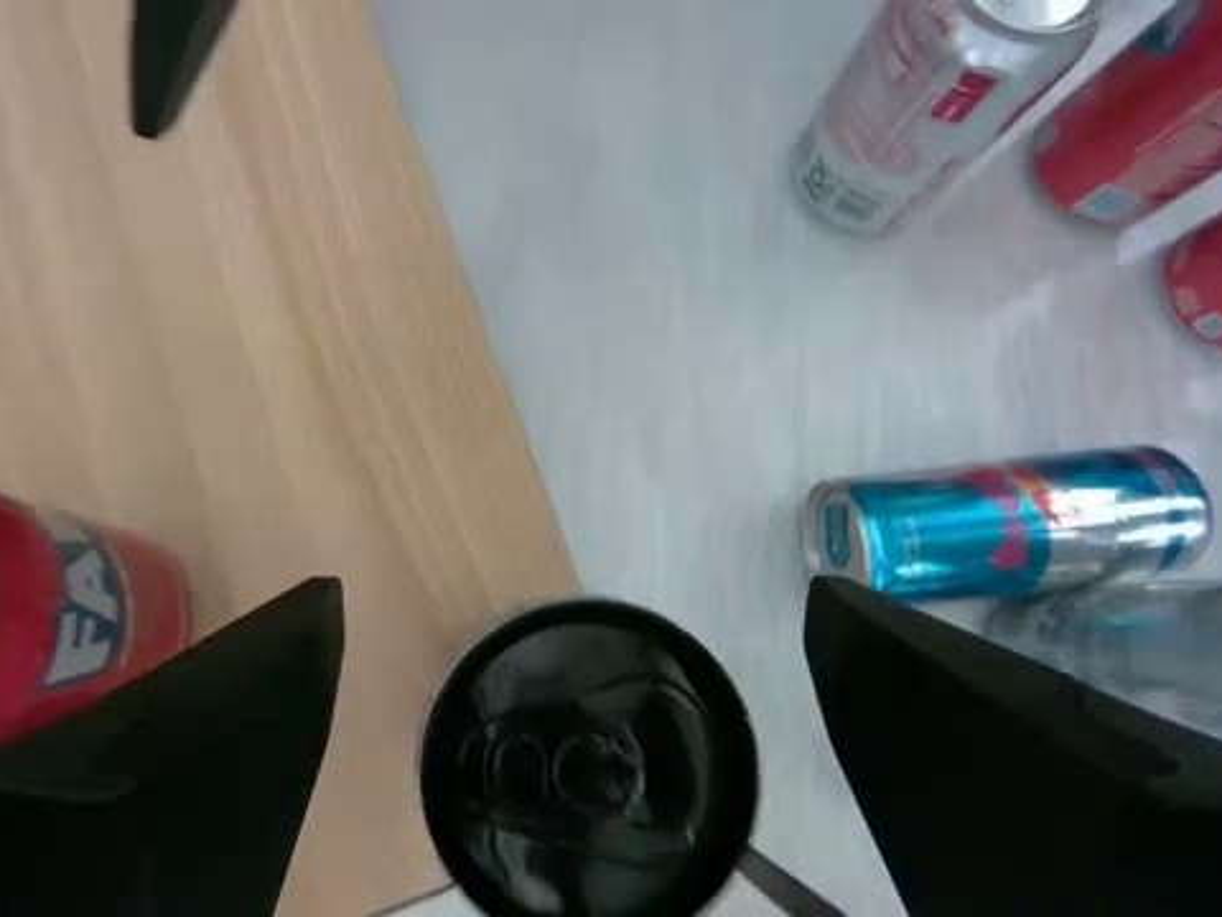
[request] Along the camera's left-right direction, which way would the blue can at pixel x=1006, y=520 have to move to get farther from the slim black-topped can at pixel x=589, y=750: right or left?
[a] right
[b] left
[reply] [a]
[request] Assuming the lens faces south, is the slim black-topped can at pixel x=589, y=750 west or east of the blue can at pixel x=1006, y=520?
[a] west
[b] east
[reply] [b]
[request] Suppose the slim black-topped can at pixel x=589, y=750 were placed in the blue can at pixel x=1006, y=520's spot. Would it appear larger in the camera image than it does now?
[a] no
[b] yes
[reply] [a]
